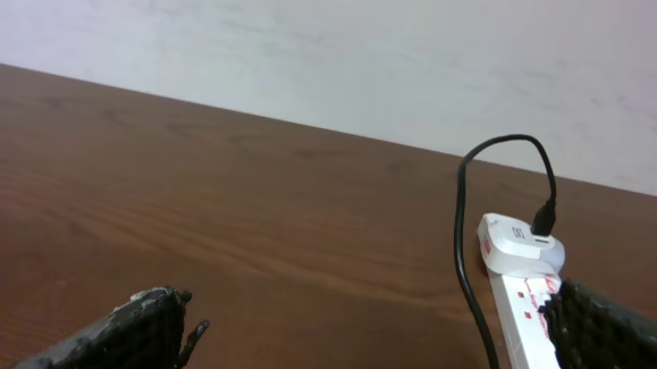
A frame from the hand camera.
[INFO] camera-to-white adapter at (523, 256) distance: 32.7 cm
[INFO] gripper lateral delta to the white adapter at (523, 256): Right: 14.5 cm
